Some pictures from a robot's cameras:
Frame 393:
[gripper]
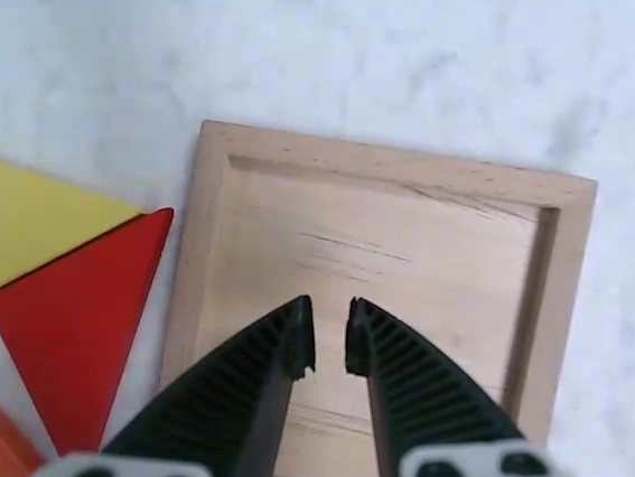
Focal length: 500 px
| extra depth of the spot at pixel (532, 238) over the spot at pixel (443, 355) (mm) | 50 |
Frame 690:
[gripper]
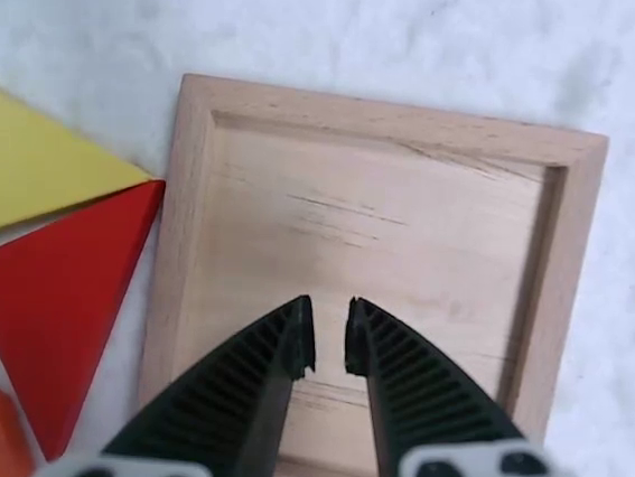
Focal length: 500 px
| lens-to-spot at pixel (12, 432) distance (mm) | 168 |
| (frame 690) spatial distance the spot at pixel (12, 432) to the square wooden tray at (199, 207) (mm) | 96 |
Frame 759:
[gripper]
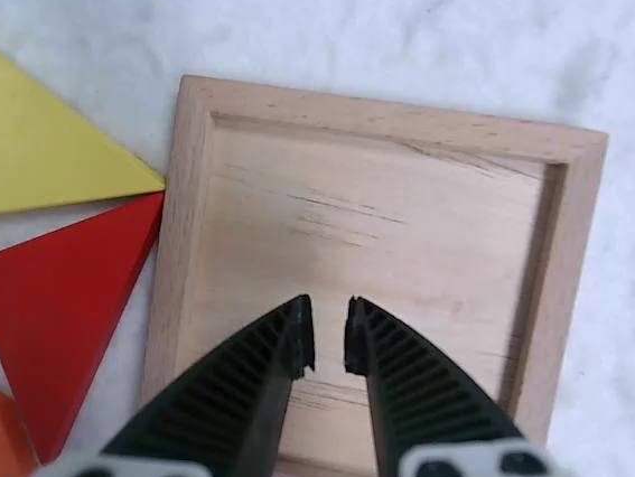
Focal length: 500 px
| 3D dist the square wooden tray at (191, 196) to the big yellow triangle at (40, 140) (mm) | 50 |
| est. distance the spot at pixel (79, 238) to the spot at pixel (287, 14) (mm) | 92 |
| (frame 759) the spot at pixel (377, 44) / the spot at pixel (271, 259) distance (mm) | 71 |
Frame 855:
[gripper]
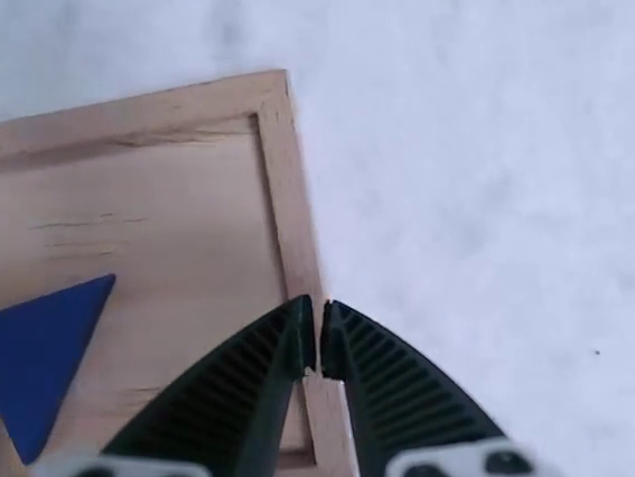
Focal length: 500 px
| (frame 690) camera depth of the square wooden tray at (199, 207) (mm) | 156 |
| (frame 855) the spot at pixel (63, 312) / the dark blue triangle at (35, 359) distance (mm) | 17 |
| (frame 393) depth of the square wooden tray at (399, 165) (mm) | 157 |
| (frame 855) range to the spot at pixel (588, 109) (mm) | 136 |
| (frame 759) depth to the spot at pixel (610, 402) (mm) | 148 |
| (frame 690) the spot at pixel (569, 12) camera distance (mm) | 142 |
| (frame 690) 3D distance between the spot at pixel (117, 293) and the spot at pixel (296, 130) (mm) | 74 |
